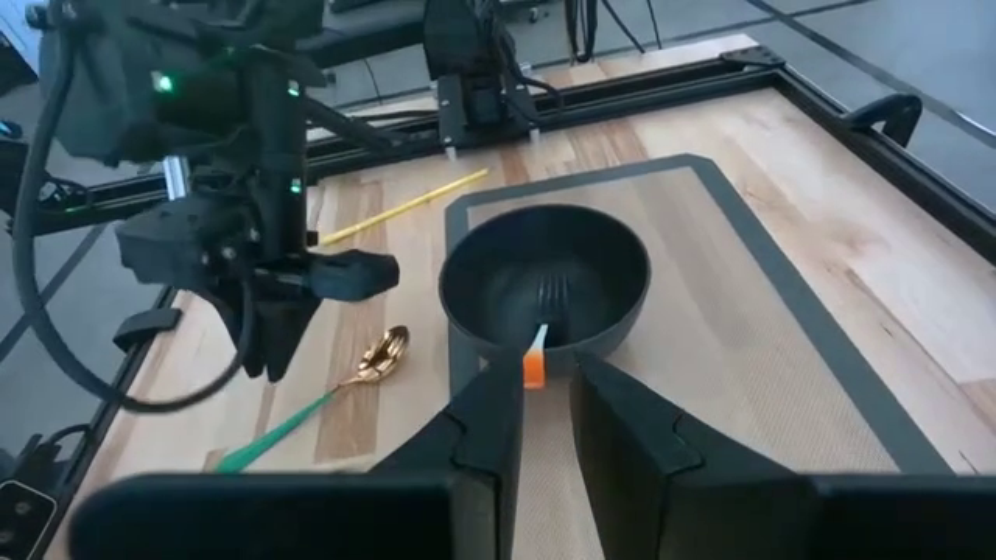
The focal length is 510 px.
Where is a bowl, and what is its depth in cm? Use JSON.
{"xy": [565, 241], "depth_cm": 41.5}
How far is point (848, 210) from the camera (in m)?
0.450
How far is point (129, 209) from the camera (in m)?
0.645
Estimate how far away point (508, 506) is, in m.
0.071
